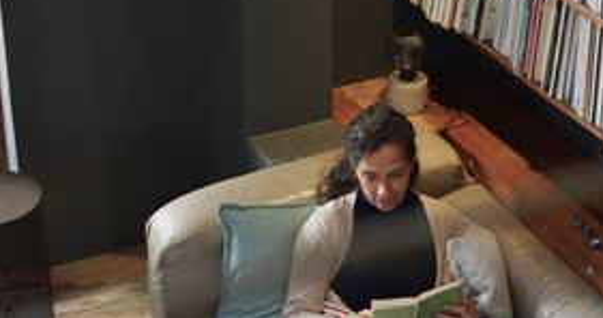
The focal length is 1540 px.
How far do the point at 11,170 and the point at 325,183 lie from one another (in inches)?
32.5

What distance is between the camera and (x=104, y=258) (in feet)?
13.4

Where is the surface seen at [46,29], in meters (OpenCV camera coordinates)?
(-0.61, -0.31, 3.78)

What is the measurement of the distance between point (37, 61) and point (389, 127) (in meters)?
1.05

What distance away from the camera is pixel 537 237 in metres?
3.52

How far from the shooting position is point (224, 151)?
407cm

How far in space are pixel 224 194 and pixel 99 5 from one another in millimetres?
641

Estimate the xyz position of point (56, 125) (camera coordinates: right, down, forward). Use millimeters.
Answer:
(-603, -82, 3899)

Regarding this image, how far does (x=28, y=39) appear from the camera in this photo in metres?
3.76

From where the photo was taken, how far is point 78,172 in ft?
13.1

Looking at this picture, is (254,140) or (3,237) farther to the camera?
(254,140)

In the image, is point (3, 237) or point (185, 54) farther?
point (185, 54)

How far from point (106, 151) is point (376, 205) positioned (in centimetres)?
101

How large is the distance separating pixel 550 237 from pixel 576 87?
0.36m

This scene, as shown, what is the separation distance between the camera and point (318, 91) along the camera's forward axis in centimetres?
396

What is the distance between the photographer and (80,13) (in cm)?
381

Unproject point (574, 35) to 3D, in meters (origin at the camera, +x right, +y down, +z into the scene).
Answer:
(0.61, -0.28, 3.43)

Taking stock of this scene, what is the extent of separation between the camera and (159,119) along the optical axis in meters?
4.06

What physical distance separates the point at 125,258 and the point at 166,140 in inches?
12.8

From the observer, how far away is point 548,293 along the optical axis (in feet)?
10.8
